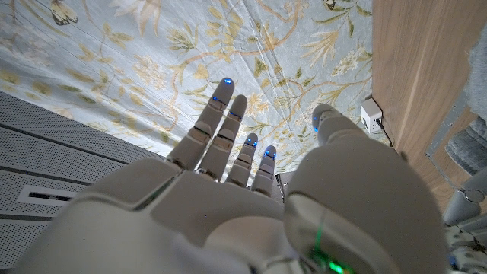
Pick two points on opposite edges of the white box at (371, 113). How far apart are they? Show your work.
Physical size ~ 14.3 cm
Edge pixels: (369, 98), (374, 132)
Apparent size = sqrt((374 - 369)**2 + (132 - 98)**2) = 34 px
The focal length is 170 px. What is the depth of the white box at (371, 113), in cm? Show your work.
Depth = focal length * physical size / apparent size = 170 * 14.3 / 34 = 71.5 cm
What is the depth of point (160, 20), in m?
0.355
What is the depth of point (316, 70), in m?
0.517
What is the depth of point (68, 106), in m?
0.471
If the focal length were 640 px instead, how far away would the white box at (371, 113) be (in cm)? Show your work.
Depth = focal length * physical size / apparent size = 640 * 14.3 / 34 = 269.2 cm
